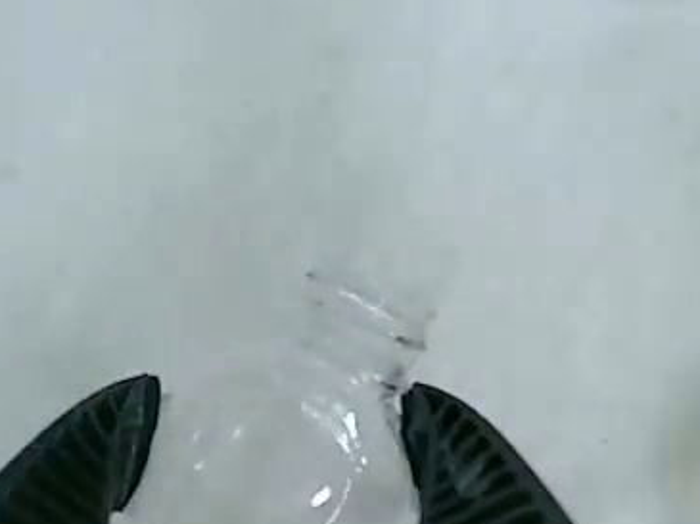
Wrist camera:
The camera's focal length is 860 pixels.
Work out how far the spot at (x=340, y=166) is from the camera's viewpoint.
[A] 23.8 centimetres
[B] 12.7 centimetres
A
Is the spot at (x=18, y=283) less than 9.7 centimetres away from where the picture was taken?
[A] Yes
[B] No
B
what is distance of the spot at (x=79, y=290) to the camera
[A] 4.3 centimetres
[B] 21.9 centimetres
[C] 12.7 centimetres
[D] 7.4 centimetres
B
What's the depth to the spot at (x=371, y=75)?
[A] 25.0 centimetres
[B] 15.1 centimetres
A
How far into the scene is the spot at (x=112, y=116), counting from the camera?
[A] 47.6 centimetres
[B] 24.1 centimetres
B
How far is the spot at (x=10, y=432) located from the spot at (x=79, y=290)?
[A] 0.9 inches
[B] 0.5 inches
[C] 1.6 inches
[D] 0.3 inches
C
